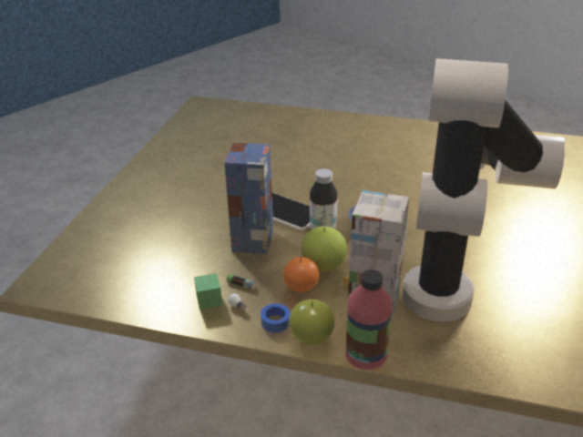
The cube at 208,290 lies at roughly 106.0cm from the camera.
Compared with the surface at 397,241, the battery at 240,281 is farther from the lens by 16.2cm.
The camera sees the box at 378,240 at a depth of 96.3cm.
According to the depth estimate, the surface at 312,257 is 111.5cm from the camera.
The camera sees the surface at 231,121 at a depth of 165.0cm.
